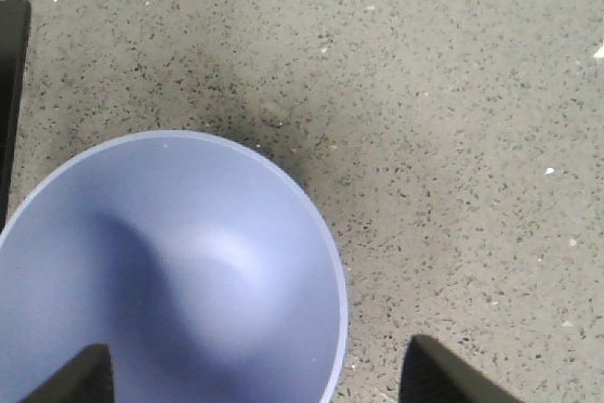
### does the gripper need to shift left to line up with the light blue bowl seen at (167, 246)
Yes.

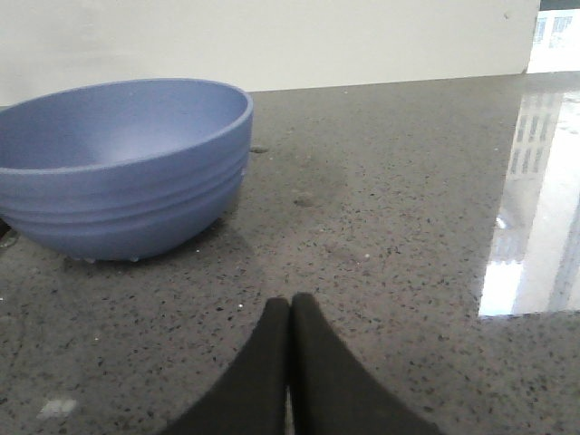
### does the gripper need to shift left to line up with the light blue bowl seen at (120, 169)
Yes.

